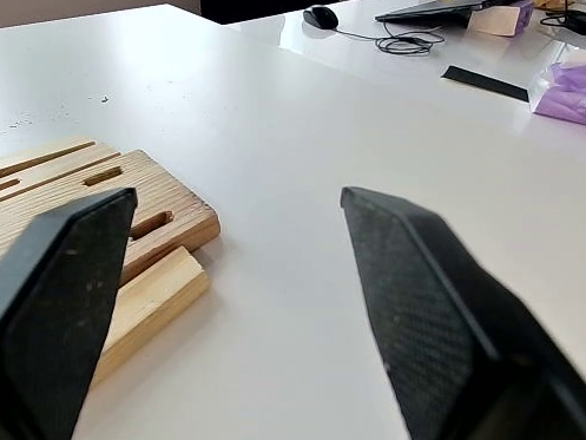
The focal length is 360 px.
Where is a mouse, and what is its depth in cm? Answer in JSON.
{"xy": [320, 15], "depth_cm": 82.8}
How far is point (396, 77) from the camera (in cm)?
59.9
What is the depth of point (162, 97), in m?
0.522
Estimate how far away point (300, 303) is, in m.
0.258
